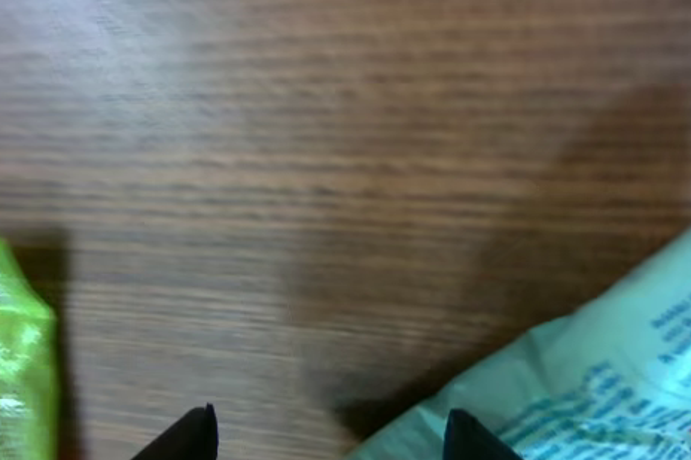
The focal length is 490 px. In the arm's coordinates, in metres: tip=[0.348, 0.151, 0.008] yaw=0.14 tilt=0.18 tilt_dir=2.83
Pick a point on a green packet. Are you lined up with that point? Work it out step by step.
Green packet: at (644, 396)
Spot straight below the gripper: (344, 372)
Error right in the picture ≈ 0.061 m
Error up in the picture ≈ 0.007 m (measured in the arm's xy plane; from this camera angle, the point appears below the landing spot)
Picture right, in the arm's axes = (cos(yaw), sin(yaw)) = (cos(0.14), sin(0.14)) = (0.990, 0.140)
Picture up, in the arm's axes = (-sin(yaw), cos(yaw)) = (-0.140, 0.990)
Move = error right × picture right + error up × picture up = 0.061 × (0.990, 0.140) + 0.007 × (-0.140, 0.990) = (0.059, 0.015) m
New position = tip + move = (0.348, 0.151) + (0.059, 0.015) = (0.407, 0.166) m
Distance to move = √(0.059² + 0.015²) = 0.061 m
Lined up (within 0.02 m)? 0.061 ≥ 0.02, so no
